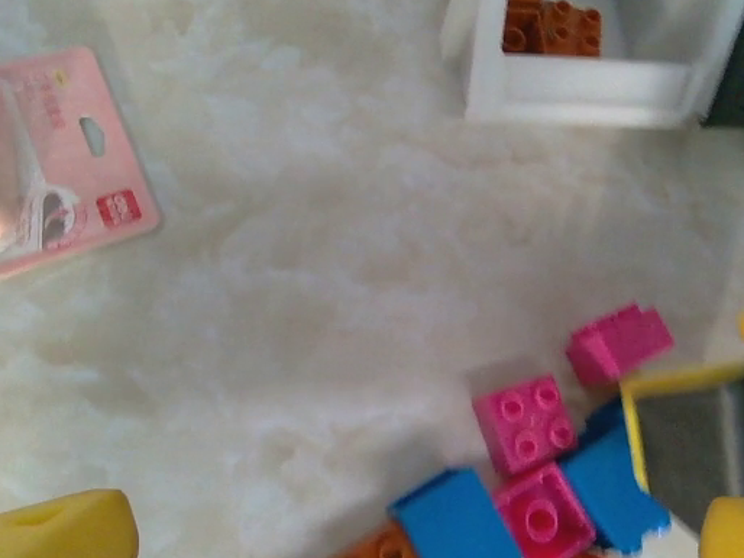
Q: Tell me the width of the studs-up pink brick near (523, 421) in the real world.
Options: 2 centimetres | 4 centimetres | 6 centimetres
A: 4 centimetres
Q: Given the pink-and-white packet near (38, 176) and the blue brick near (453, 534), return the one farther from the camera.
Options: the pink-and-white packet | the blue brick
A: the pink-and-white packet
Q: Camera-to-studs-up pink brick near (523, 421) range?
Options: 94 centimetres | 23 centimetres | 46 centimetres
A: 23 centimetres
